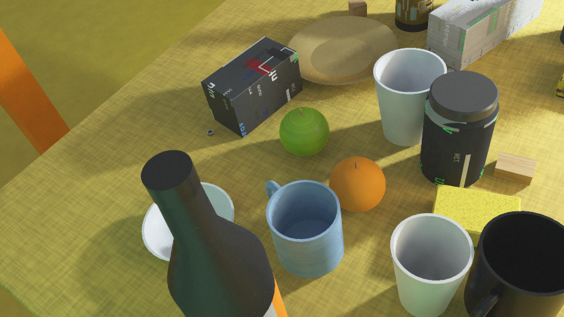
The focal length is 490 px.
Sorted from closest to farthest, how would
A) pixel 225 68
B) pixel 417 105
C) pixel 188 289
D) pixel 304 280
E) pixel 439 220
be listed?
pixel 188 289 < pixel 439 220 < pixel 304 280 < pixel 417 105 < pixel 225 68

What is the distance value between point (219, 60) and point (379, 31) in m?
0.275

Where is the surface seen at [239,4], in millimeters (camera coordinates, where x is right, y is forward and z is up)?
(-83, 952, 303)

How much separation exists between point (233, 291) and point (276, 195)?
210 millimetres

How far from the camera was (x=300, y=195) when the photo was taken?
1.826 ft

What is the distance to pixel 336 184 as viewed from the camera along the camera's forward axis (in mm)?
565

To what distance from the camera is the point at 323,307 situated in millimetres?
523

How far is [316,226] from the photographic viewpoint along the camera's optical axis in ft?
1.925

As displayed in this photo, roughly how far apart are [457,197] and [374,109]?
208mm

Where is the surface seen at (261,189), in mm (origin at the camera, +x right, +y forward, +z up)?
(-27, 642, -40)

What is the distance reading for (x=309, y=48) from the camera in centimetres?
81.3

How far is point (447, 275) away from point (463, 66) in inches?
14.25

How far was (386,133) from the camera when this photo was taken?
2.151 ft

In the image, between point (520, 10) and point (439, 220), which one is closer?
point (439, 220)

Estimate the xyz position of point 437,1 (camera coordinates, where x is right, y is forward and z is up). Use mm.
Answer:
(274, 859, 278)

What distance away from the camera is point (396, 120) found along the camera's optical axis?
613mm

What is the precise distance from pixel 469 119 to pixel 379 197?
13.3 cm

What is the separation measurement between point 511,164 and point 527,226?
15.1 centimetres

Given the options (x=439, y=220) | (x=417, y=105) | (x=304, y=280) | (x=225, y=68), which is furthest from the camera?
(x=225, y=68)

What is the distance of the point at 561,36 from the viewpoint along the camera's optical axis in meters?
0.739

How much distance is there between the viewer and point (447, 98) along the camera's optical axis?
517 mm
